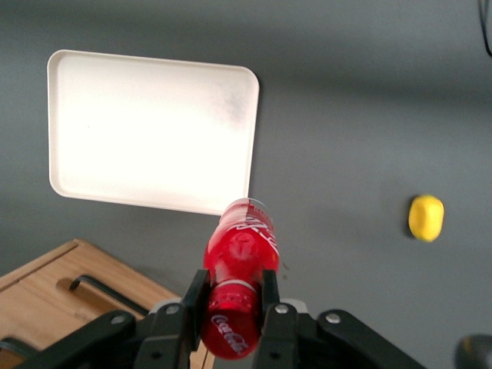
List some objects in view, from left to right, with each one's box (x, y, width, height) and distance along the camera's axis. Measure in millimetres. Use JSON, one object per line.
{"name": "wooden drawer cabinet", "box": [0, 239, 214, 130], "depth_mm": 418}
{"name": "white rectangular tray", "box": [48, 50, 211, 164], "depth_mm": 546}
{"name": "yellow object", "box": [408, 194, 36, 48], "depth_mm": 505}

